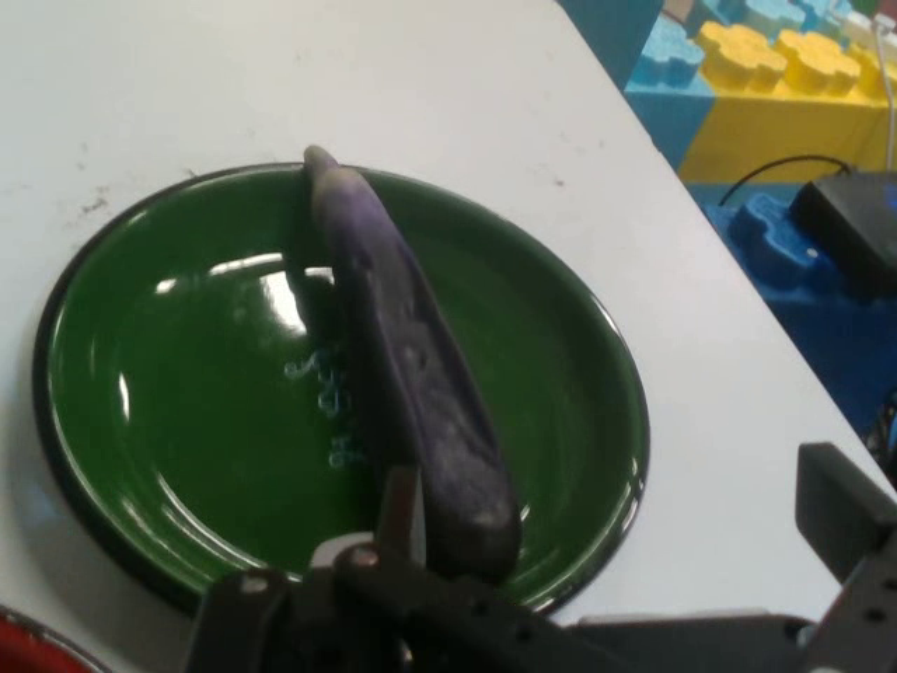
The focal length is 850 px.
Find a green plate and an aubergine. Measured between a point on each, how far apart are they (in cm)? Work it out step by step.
Green plate: pixel (194, 405), depth ≈ 31.2 cm
Aubergine: pixel (422, 412), depth ≈ 29.2 cm
Offset in the image plane ≈ 8.4 cm
Depth offset = 31.2 - 29.2 = 2.0 cm
Distance = sqrt(offset in the image plane^2 + depth offset^2) = sqrt(8.4^2 + 2.0^2) = 8.6 cm
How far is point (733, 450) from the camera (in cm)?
37.7
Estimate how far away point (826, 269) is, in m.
0.901
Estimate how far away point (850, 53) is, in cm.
134.1
